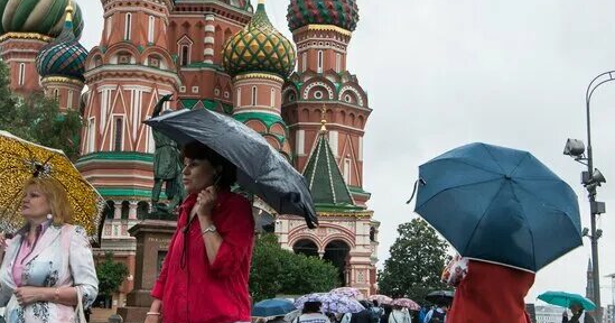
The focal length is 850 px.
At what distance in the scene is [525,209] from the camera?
511 cm

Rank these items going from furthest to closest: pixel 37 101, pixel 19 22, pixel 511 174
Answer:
1. pixel 19 22
2. pixel 37 101
3. pixel 511 174

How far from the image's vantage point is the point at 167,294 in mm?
4075

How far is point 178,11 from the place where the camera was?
55319 mm

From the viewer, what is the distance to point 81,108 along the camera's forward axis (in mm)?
53357

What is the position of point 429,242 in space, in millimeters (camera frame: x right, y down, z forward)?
(9568, 6468, 69501)

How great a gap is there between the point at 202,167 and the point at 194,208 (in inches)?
8.0

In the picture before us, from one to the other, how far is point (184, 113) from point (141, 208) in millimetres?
39905

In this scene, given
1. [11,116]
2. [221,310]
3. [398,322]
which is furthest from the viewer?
[11,116]

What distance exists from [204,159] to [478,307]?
79.5 inches

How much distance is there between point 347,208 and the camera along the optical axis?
161 feet

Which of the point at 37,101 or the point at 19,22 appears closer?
the point at 37,101

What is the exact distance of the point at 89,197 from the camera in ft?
18.2

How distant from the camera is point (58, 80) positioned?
54445mm

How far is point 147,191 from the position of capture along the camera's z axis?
148 feet

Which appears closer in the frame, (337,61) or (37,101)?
(37,101)

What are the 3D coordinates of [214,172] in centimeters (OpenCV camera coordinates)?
(-45, 5, 413)

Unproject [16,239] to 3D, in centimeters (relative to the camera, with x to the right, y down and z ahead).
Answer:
(-170, 45, 482)

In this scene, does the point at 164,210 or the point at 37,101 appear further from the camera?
the point at 37,101

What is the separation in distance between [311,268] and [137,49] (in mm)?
16459

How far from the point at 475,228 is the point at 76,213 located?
2514mm

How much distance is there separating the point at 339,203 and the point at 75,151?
15875 millimetres

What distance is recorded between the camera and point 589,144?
2160 centimetres
